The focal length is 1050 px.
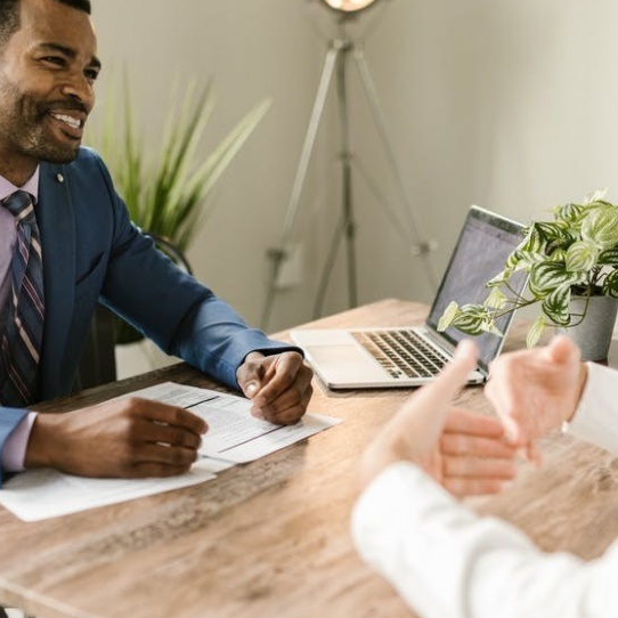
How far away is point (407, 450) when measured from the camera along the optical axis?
3.15ft

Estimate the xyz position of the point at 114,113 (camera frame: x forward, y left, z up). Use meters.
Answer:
(3.09, 0.58, 0.58)

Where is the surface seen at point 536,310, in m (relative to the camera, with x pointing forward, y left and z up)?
(3.05, -0.65, 0.00)

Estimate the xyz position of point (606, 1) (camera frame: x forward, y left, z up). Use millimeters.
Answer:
(3306, -932, 965)

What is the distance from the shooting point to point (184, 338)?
5.88 feet

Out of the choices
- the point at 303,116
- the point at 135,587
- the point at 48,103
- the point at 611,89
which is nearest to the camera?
the point at 135,587

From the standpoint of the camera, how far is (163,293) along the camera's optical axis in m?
1.88

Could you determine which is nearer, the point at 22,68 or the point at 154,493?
the point at 154,493

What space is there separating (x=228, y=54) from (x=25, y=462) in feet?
8.34

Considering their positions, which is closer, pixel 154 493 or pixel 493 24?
pixel 154 493

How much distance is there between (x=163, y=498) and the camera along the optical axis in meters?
1.18

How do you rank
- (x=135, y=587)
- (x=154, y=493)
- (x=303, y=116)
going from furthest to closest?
(x=303, y=116) > (x=154, y=493) > (x=135, y=587)

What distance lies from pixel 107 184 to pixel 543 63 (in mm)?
2029

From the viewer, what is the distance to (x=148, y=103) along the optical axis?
3237 mm

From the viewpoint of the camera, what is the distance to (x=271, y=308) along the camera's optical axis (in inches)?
156

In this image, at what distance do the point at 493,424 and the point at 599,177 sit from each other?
98.5 inches

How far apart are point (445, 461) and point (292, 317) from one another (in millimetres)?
3009

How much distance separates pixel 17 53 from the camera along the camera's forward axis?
5.54ft

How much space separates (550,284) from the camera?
1.69m

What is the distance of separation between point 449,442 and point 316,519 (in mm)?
177

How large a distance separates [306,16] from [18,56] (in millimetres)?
2303

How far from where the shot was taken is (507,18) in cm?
354

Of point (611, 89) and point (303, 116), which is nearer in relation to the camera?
point (611, 89)
